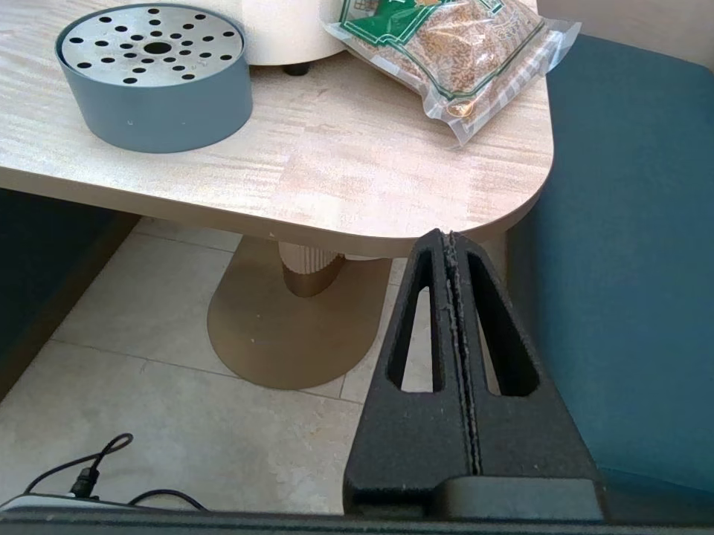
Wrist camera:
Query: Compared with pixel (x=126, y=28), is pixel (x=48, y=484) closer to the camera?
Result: no
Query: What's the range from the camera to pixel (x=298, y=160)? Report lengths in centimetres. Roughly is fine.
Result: 35cm
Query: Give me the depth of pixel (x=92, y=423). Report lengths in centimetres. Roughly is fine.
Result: 95cm
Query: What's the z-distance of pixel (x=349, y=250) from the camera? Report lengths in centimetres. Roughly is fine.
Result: 32cm
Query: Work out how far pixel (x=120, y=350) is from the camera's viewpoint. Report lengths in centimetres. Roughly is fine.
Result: 104cm
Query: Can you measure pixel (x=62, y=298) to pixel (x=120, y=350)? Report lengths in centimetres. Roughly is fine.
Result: 15cm
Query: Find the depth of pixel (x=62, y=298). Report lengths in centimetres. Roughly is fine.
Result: 103cm
